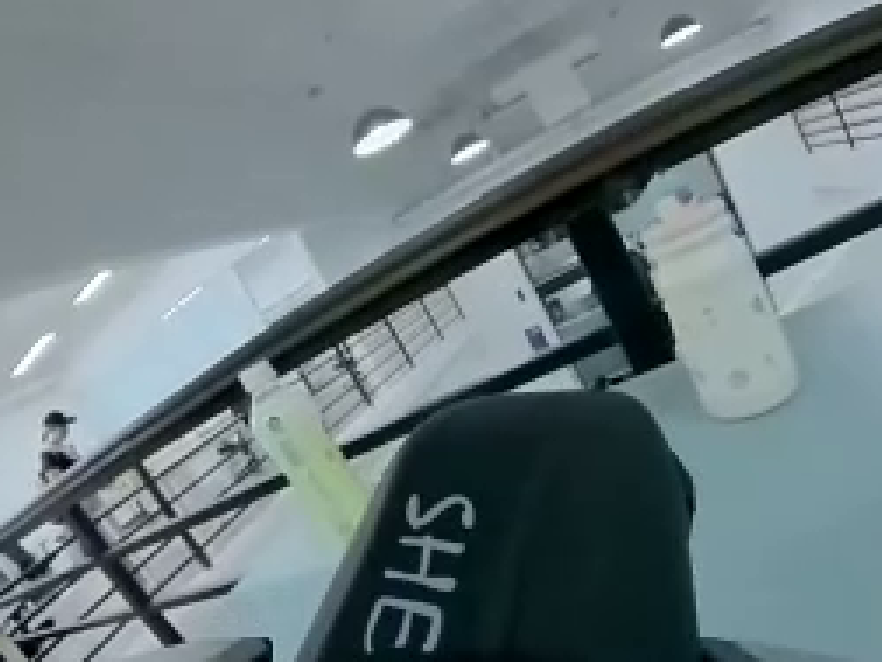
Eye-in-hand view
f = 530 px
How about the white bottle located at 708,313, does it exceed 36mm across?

yes

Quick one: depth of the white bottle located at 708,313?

approx. 37.3cm

